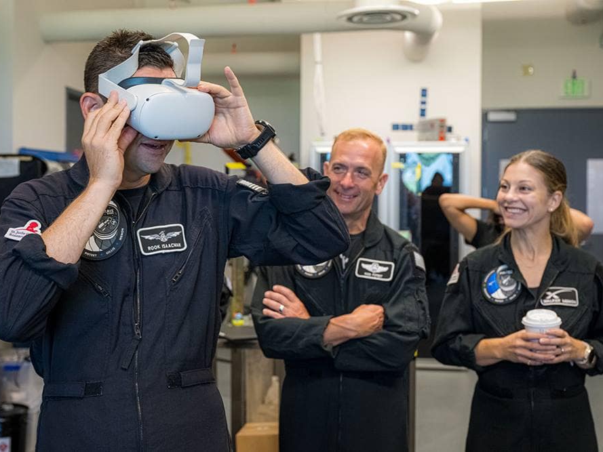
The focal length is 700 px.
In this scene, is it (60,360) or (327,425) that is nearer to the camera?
(60,360)

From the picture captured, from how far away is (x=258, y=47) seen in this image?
25.6 ft

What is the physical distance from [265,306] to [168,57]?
1.02 m

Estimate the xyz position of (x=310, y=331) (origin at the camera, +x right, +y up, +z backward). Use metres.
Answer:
(0.03, -0.31, -2.06)

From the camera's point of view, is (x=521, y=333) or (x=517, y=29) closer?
(x=521, y=333)

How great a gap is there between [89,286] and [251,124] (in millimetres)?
455

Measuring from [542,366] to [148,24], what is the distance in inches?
171

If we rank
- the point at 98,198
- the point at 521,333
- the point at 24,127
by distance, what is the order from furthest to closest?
1. the point at 24,127
2. the point at 521,333
3. the point at 98,198

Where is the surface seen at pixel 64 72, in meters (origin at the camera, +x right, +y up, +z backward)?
(-2.01, 1.31, -5.94)

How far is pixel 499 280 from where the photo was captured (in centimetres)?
222

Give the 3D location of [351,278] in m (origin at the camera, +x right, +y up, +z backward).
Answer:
(0.16, -0.17, -2.21)

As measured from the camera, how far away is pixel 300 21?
17.5 ft

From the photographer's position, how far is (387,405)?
2138mm

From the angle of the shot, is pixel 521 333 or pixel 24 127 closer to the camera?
pixel 521 333

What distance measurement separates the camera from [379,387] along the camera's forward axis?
2.14 metres

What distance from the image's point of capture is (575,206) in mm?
6685

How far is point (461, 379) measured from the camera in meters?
5.55

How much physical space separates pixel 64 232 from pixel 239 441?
1784 millimetres

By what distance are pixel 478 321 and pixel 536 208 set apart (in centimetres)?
40

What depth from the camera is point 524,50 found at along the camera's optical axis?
6.86 m

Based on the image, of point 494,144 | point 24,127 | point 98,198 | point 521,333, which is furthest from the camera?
point 494,144

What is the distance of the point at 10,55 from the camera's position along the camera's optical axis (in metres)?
5.18

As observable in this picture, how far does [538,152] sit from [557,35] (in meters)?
5.03
